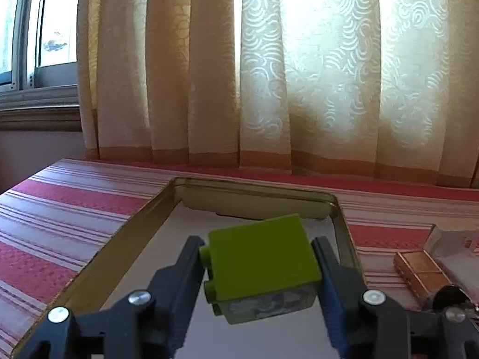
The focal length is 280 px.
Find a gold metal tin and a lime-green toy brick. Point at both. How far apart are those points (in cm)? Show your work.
Gold metal tin: at (112, 249), depth ≈ 20.4 cm
Lime-green toy brick: at (263, 263), depth ≈ 9.9 cm
Offset in the image plane ≈ 12.4 cm
Depth offset = 20.4 − 9.9 = 10.5 cm
Total distance = √(offset in the image plane² + depth offset²) = √(12.4² + 10.5²) = 16.2 cm
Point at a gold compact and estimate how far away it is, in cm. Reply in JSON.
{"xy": [423, 272], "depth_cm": 23.6}
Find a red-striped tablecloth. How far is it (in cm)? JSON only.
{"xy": [34, 226], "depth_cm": 27.5}
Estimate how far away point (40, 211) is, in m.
0.311
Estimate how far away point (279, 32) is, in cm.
41.1
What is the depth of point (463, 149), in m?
0.480
